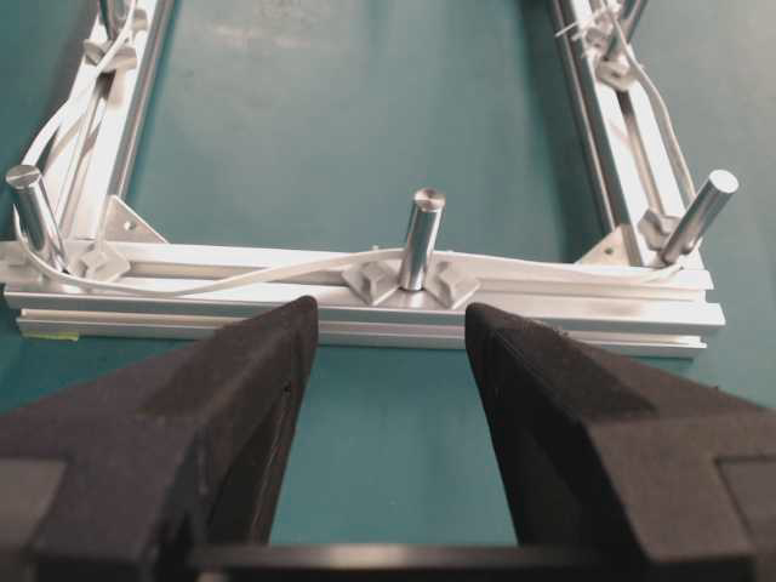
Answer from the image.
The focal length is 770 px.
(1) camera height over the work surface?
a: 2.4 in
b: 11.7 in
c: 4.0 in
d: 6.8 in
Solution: b
